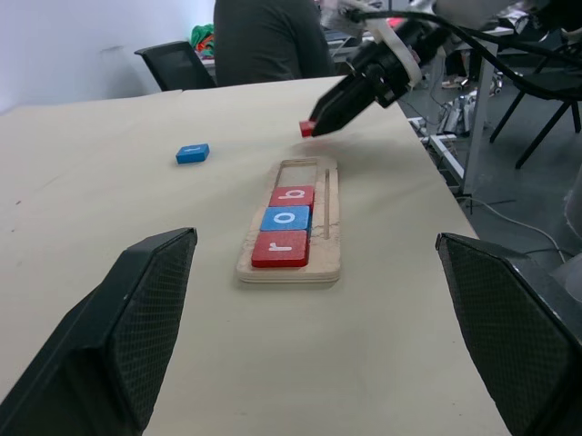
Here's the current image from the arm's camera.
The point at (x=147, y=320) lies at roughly 6.9 cm from the camera.
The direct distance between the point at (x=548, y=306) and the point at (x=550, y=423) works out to 2.0 cm.
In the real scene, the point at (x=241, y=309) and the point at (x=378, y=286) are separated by 7.7 cm, point to point.
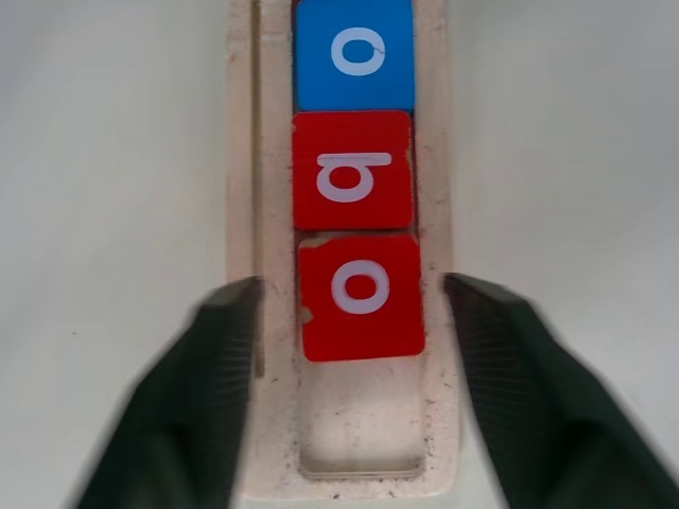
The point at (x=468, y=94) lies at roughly 12.6 cm from the camera.
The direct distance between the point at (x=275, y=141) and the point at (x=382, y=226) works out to 3.7 cm.
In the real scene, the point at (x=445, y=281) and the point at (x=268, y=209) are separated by 5.0 cm, point to point.
